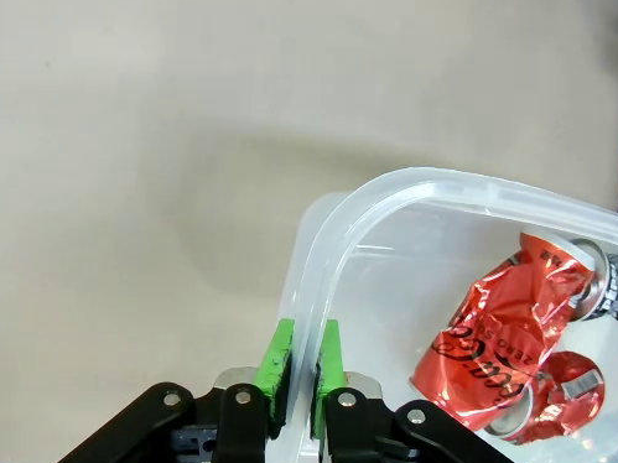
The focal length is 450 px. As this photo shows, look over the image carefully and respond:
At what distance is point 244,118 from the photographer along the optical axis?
0.976 feet

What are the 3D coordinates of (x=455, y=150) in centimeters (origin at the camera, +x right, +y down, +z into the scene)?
(12.1, -6.7, 35.3)

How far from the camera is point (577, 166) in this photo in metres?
0.40

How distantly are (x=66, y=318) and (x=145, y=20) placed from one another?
218 mm

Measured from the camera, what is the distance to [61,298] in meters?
0.29

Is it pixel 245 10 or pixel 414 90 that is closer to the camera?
pixel 245 10

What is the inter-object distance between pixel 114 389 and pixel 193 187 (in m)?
0.17

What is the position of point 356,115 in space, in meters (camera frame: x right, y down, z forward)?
(0.035, -0.085, 0.321)

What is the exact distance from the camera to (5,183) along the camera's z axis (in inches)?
10.08

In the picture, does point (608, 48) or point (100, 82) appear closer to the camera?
point (100, 82)

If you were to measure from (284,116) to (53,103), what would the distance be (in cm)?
15.9

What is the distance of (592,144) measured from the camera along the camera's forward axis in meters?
0.41

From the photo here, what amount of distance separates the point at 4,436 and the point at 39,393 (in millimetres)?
66

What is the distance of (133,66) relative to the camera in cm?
26.6

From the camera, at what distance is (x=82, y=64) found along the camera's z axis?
0.26m

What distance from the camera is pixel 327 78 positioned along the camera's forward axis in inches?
12.12

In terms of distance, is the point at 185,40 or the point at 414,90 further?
the point at 414,90
